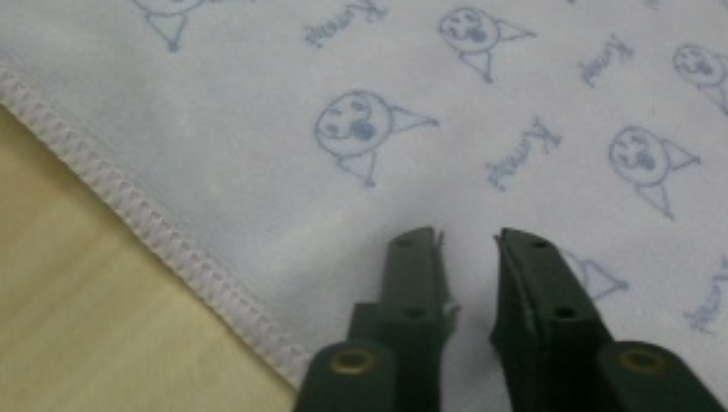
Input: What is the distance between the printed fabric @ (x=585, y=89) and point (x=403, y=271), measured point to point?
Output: 12.2 centimeters
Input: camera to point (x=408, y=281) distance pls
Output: 8.6 centimeters
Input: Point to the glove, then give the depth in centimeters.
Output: not in frame
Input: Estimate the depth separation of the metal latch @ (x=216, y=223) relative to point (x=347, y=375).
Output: metal latch not visible
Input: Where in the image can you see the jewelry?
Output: not in view
